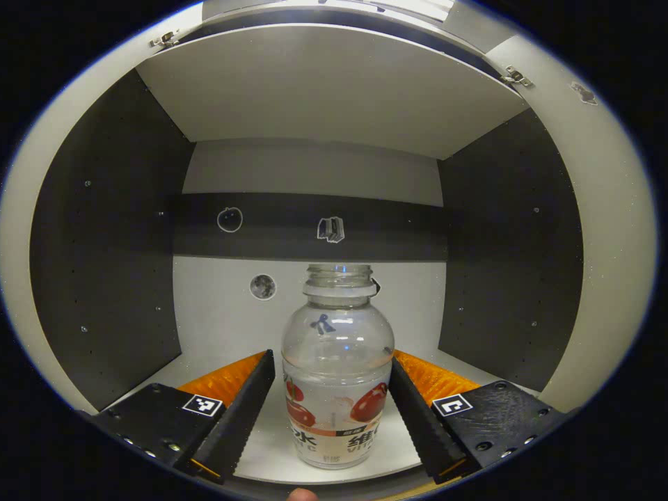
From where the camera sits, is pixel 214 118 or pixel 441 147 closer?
pixel 214 118

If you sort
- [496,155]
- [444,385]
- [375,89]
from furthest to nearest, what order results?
1. [496,155]
2. [375,89]
3. [444,385]

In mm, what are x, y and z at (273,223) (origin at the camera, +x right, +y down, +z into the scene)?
(-89, -46, 315)

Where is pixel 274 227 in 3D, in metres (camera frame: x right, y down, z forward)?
(-0.087, -0.038, 0.315)

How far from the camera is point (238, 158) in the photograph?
0.307m

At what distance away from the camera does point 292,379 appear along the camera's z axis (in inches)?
3.52

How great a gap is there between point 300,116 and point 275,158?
0.291 feet

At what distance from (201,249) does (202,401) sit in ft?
0.919

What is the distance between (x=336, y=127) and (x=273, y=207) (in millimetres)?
170

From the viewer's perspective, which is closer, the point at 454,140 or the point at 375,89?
the point at 375,89

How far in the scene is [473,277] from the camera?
295 mm

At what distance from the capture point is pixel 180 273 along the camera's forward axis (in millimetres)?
284

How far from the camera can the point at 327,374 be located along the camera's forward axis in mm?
84

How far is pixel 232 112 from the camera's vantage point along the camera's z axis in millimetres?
232

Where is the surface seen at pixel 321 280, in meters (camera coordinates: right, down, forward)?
(-0.006, 0.016, 0.099)

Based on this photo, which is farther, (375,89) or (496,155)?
(496,155)

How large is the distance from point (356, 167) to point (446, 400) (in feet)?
1.178

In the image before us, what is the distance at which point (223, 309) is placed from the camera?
0.296m

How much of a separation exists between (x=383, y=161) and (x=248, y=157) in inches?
8.86

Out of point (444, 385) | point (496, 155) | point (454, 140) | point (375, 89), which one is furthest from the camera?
point (454, 140)

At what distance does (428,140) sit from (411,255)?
225 millimetres

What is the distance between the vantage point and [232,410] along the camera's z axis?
66 millimetres

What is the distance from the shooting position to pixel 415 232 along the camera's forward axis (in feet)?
1.171
